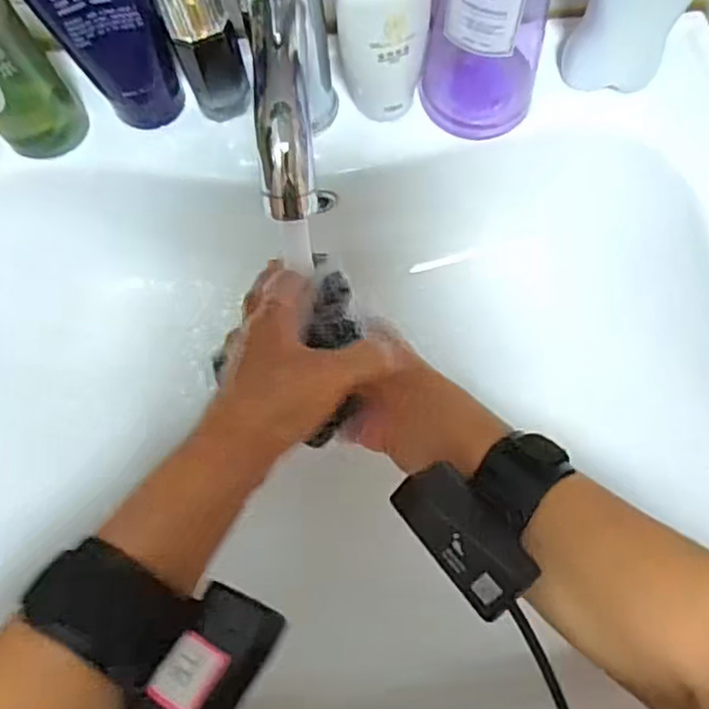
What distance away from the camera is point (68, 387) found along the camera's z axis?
500mm

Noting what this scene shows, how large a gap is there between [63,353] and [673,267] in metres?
0.431

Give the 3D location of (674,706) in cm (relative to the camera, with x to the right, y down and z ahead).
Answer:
(13.4, 14.5, 27.4)

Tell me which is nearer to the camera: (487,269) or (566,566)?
(566,566)

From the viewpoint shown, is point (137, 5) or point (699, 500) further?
point (699, 500)

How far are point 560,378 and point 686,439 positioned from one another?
0.100 meters

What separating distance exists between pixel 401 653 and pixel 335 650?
0.128 ft

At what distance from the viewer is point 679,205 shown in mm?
441

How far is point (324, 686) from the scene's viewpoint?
39.2 cm

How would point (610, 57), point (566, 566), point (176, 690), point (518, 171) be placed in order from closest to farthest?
point (176, 690) → point (566, 566) → point (610, 57) → point (518, 171)

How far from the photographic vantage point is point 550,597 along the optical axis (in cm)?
30.2

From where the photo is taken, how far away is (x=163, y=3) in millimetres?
348

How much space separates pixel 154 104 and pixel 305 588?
0.311 m

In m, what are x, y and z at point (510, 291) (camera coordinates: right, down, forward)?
(0.125, -0.051, 0.522)

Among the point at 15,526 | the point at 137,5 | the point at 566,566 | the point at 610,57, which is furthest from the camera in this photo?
the point at 15,526

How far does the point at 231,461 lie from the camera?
29.2 cm

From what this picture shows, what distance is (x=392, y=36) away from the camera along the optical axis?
0.367m

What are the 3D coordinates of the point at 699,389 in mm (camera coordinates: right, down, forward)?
(231, 23, 430)

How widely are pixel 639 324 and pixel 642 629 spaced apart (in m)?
0.251

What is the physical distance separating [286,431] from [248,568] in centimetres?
13.2

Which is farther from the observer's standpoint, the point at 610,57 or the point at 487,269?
the point at 487,269

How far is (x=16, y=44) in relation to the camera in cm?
37.3

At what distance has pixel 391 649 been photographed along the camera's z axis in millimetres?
403
